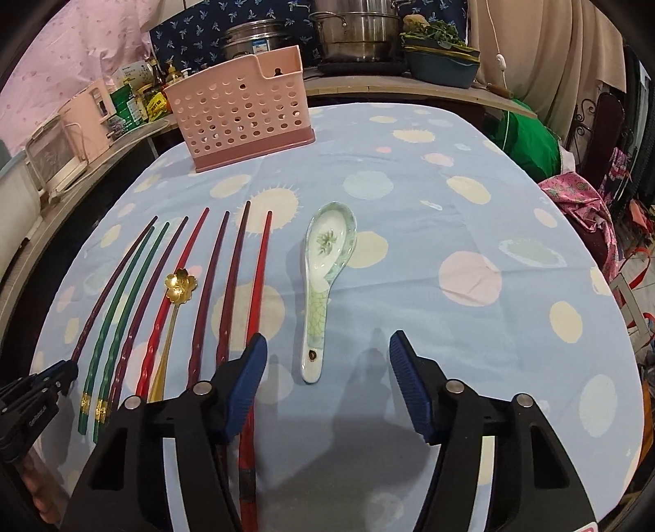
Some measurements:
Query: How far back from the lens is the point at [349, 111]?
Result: 40.5 cm
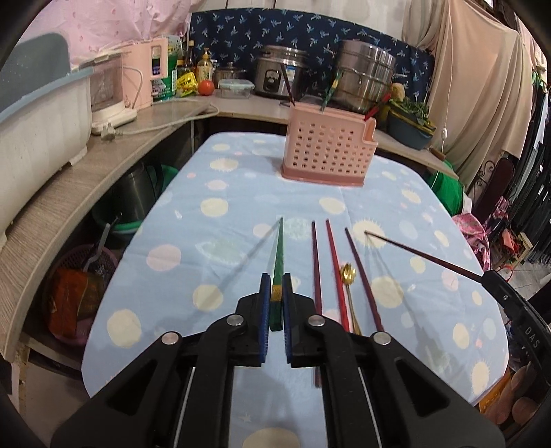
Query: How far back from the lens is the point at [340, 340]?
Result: 6.5 cm
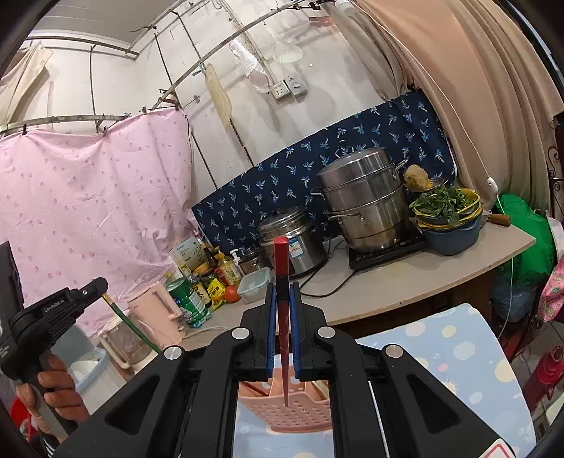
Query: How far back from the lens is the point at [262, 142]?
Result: 113.9 cm
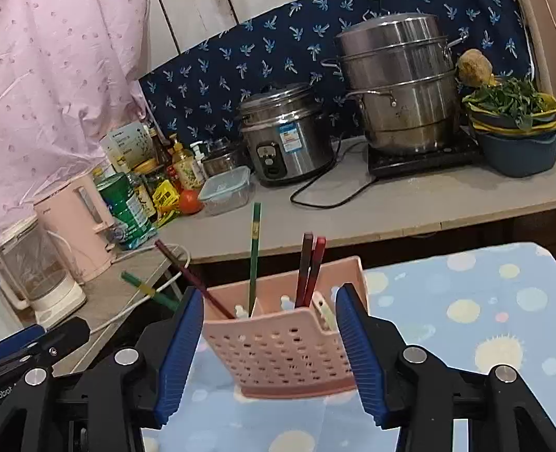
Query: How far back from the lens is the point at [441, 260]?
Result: 48.1 cm
